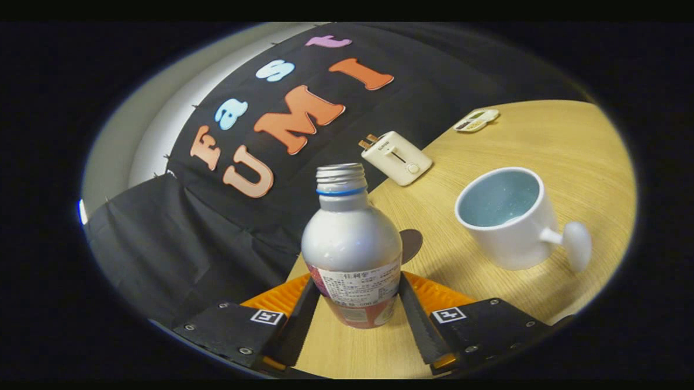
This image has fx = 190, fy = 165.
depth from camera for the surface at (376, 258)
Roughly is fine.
10 centimetres, roughly.
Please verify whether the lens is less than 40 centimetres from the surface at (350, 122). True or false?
false
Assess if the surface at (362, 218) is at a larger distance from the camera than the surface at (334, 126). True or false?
false
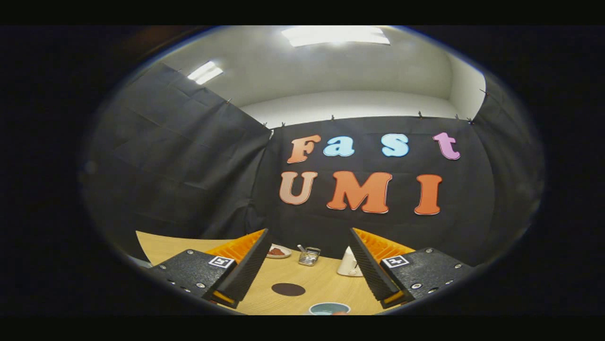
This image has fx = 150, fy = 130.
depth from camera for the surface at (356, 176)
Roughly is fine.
97 centimetres, roughly.
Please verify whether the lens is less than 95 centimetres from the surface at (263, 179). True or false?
false
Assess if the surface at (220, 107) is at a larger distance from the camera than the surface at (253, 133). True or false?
false
